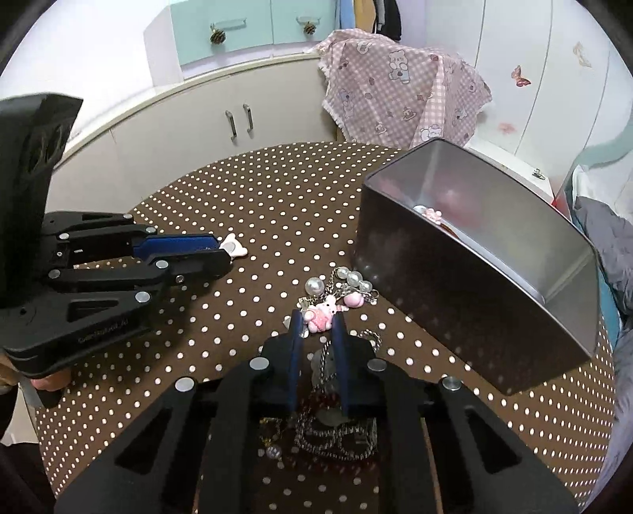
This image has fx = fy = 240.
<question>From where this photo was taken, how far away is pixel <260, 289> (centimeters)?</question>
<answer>14.9</answer>
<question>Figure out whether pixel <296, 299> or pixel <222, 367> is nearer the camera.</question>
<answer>pixel <222, 367></answer>
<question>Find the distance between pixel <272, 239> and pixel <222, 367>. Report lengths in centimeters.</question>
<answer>9.5</answer>
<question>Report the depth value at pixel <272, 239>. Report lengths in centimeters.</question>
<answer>17.5</answer>
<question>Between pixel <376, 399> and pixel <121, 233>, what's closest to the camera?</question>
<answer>pixel <376, 399></answer>
